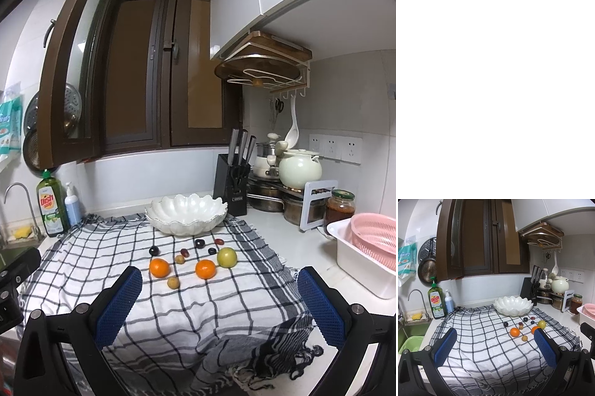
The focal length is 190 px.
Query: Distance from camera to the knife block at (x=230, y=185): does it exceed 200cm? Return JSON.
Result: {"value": false}
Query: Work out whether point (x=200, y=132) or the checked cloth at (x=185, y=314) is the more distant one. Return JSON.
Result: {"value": "point (x=200, y=132)"}
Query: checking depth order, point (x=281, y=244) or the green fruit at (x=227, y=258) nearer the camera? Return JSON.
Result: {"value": "green fruit at (x=227, y=258)"}
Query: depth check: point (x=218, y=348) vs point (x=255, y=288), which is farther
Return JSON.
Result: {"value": "point (x=255, y=288)"}
